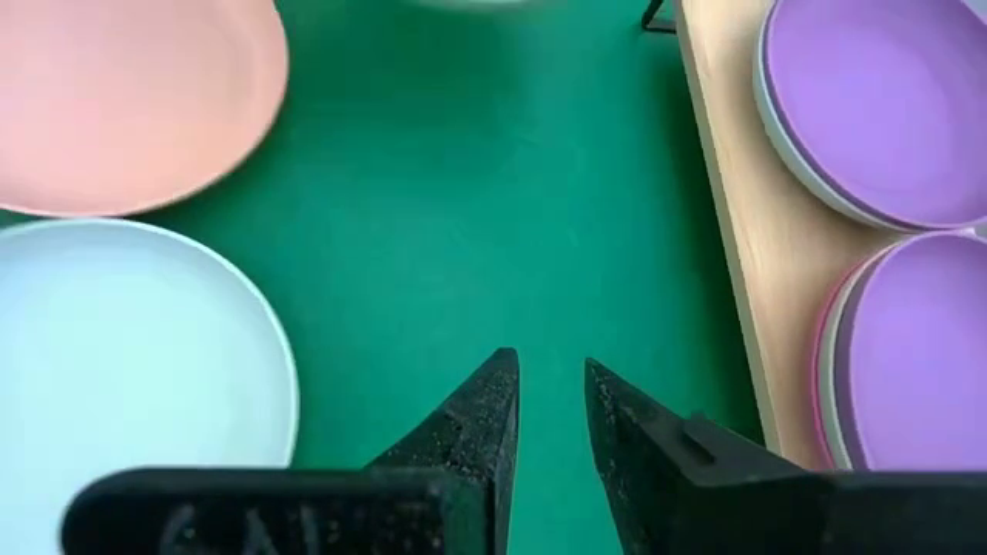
<question>How far apart are the fingertips and the pale plate at (124, 355) (inches)?</question>
<answer>about 9.4 in</answer>
<question>Where does the salmon plate at (124, 93) sit, left or right, with respect to the gripper?</question>
<answer>left</answer>
<question>In the wrist-mounted camera's picture, how far above or below the tool's aim does the salmon plate at (124, 93) appear (inches)?</question>
<answer>up by 2.2 in</answer>
<question>How much distance separates the camera from the salmon plate at (124, 93) (inches)?</question>
<answer>about 11.0 in</answer>
